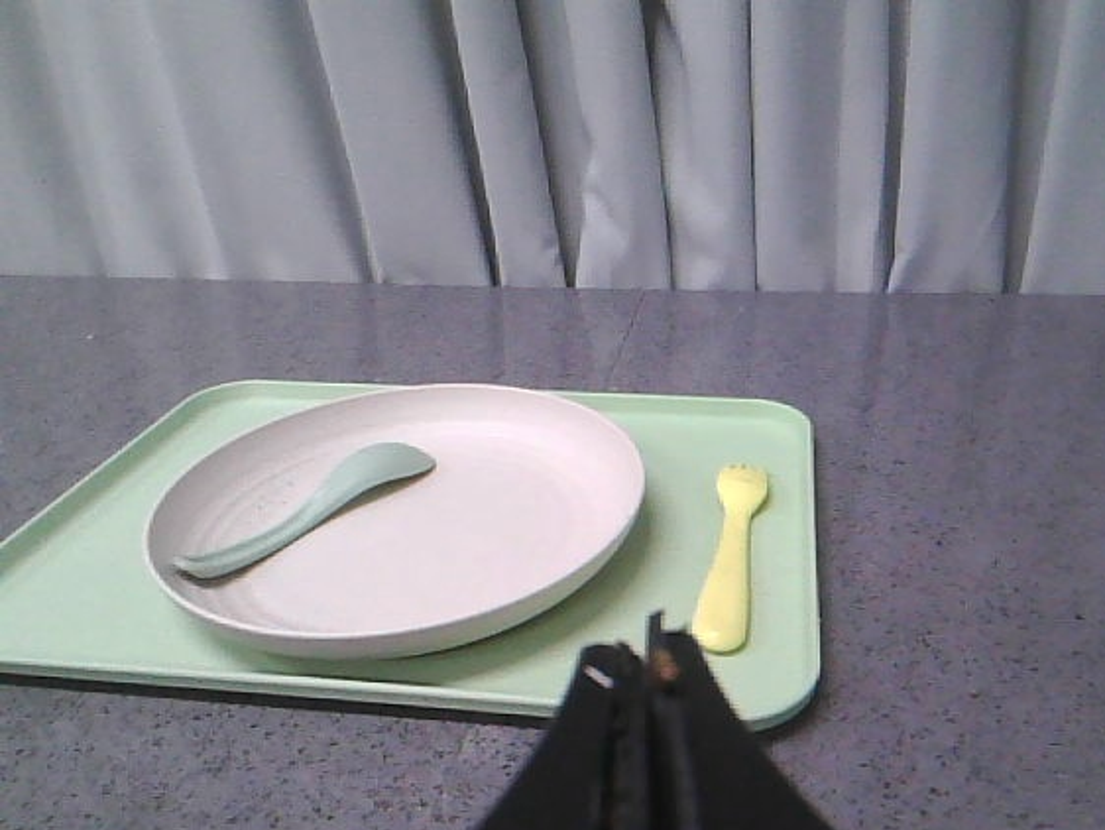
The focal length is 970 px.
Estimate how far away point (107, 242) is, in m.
0.864
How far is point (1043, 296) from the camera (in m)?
0.751
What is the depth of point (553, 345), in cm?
69.1
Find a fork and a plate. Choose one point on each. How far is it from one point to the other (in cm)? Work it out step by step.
Fork: pixel (722, 614), depth ≈ 39.8 cm
Plate: pixel (468, 549), depth ≈ 45.5 cm
Difference across the image ≈ 11.5 cm
Depth difference = 45.5 − 39.8 = 5.7 cm
Straight-line distance = √(difference across the image² + depth difference²) = √(11.5² + 5.7²) = 12.8 cm
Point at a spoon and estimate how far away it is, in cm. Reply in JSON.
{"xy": [378, 463], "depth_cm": 50.0}
